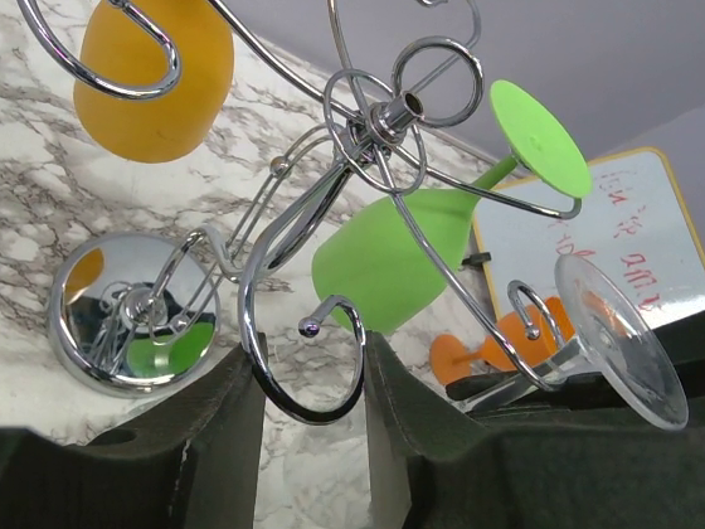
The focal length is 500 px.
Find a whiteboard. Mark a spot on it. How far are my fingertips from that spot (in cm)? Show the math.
Where the fingertips would meet: pixel (315, 343), depth ≈ 14.9 cm
Whiteboard: pixel (631, 229), depth ≈ 68.3 cm
Ahead = object depth - fingertip depth = 68.3 - 14.9 = 53.4 cm
Right of the fingertips ≈ 41.6 cm
Down from the fingertips ≈ -9.0 cm
Total distance = √(ahead² + right² + down²) = √(53.4² + 41.6² + (-9.0)²) = 68.3 cm
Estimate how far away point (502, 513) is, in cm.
3.1
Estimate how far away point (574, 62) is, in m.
0.700
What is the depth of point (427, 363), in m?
0.631
